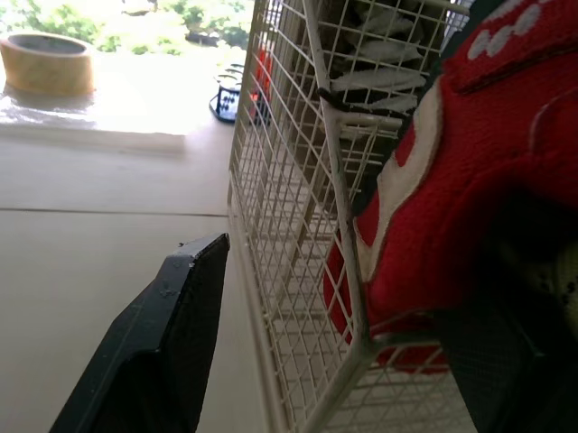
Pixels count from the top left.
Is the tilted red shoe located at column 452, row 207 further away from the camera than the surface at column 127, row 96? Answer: No
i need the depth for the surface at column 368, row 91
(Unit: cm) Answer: 20.0 centimeters
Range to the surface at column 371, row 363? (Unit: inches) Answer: 3.5 inches
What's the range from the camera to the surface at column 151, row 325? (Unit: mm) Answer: 61 millimeters
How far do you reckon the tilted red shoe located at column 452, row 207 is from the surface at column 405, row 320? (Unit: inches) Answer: 1.4 inches
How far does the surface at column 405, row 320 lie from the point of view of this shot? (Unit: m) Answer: 0.085 meters
